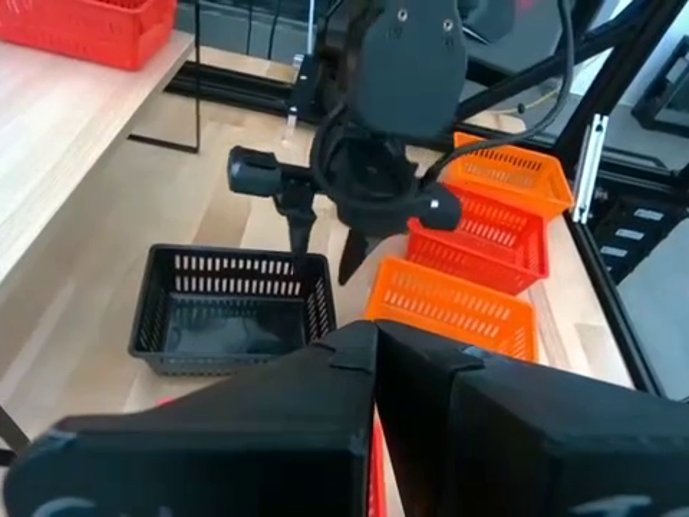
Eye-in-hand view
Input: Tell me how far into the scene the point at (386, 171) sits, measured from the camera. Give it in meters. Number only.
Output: 0.307
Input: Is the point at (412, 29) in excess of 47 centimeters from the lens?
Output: no
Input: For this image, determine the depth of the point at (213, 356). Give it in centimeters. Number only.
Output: 35.7
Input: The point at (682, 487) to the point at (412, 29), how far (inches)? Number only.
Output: 9.5
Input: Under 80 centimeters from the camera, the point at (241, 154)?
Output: yes
